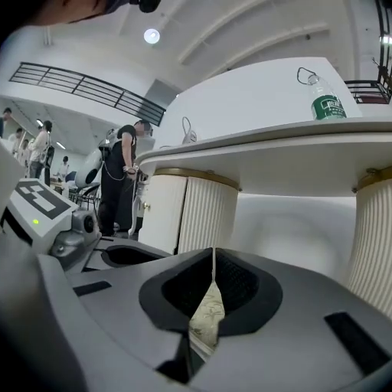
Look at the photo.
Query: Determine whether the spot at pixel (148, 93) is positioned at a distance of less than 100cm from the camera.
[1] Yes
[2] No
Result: 2
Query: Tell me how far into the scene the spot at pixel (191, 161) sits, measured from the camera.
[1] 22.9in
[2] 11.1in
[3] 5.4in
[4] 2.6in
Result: 2
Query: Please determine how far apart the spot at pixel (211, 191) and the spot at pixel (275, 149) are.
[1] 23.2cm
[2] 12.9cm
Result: 1
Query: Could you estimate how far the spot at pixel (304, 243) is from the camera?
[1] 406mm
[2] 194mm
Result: 1
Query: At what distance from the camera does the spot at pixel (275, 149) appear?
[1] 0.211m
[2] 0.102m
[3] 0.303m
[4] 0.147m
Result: 4
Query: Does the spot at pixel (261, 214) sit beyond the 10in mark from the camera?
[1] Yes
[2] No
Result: 1
